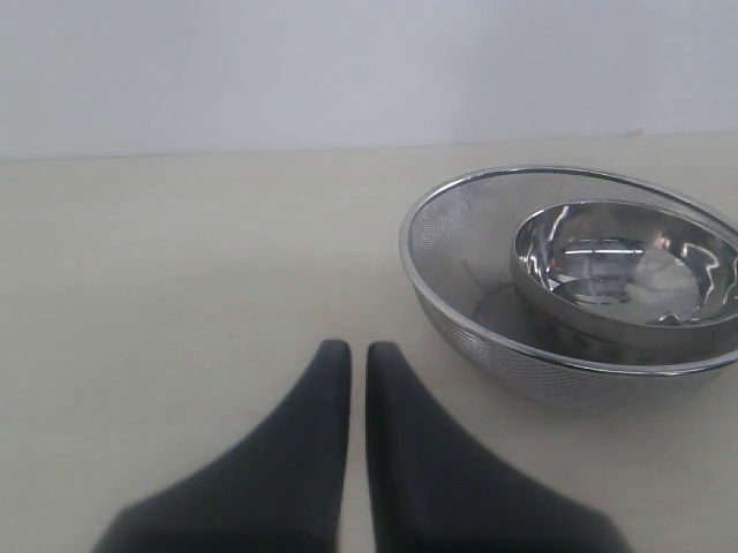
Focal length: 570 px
- How far from the camera would you say the spot at pixel (368, 93) is (cm)?
= 66.4
- depth of the strainer at pixel (461, 265)
Give it in cm.
= 43.2
- Report the depth value at the bowl at pixel (629, 271). Give it in cm.
= 38.6
- Looking at this photo, what's the depth of the spot at pixel (604, 99) (cm)?
= 67.2
- What distance separates the spot at pixel (460, 182) from the camera (cm)?
= 43.5
- In this picture, how far from the camera is the spot at pixel (177, 391) (cm)?
= 37.1
